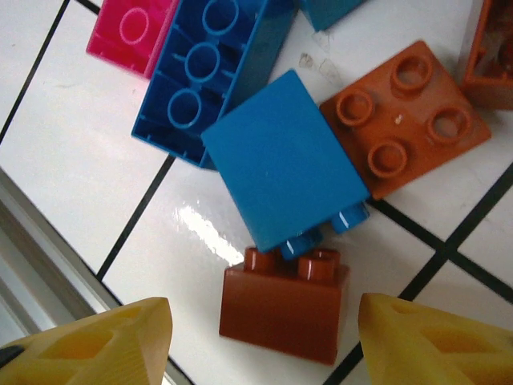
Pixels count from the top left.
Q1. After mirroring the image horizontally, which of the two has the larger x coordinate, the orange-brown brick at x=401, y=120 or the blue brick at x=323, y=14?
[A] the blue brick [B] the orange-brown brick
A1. A

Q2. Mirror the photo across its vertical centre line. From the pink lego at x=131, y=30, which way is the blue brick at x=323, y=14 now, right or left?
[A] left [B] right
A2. A

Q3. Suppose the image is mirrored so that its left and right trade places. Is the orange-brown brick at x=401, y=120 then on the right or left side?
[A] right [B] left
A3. B

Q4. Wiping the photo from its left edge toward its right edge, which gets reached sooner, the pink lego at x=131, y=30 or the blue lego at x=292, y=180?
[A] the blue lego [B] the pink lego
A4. B

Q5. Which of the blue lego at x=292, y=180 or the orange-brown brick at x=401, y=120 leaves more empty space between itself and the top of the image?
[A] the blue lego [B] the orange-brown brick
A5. A

